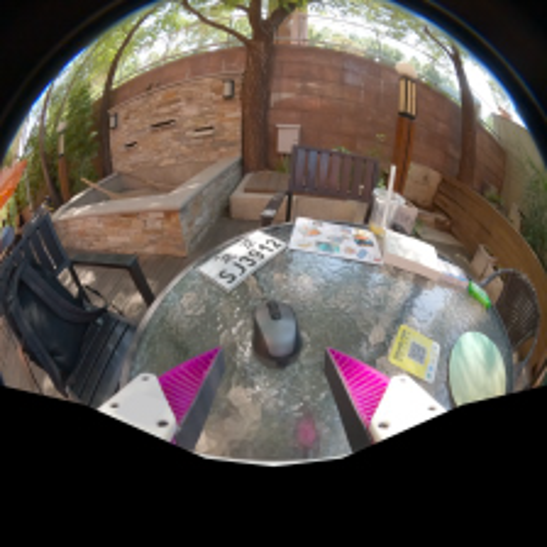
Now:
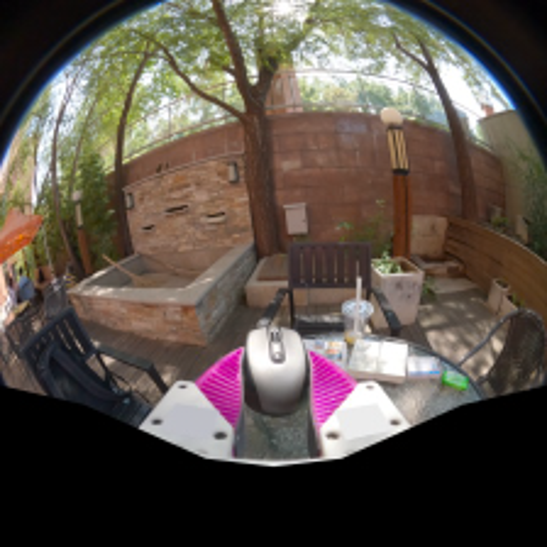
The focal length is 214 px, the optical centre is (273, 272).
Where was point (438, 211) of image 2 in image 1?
[433, 165]
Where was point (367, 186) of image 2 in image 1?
[366, 122]
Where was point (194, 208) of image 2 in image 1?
[181, 123]
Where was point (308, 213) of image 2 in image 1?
[302, 135]
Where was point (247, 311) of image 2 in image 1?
[231, 222]
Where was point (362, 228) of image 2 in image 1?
hidden
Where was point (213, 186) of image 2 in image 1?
[205, 101]
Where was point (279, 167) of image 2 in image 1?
[278, 89]
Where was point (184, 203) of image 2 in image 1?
[171, 118]
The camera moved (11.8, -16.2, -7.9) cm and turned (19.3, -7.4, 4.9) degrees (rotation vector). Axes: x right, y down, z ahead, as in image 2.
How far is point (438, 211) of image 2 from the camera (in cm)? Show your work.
Match in image 1: (433, 165)
Lens distortion: too large to triangulate
Estimated depth ≈ 277.2 cm
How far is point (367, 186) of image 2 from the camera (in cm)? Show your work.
Match in image 1: (366, 122)
Lens distortion: too large to triangulate
Estimated depth ≈ 292.5 cm
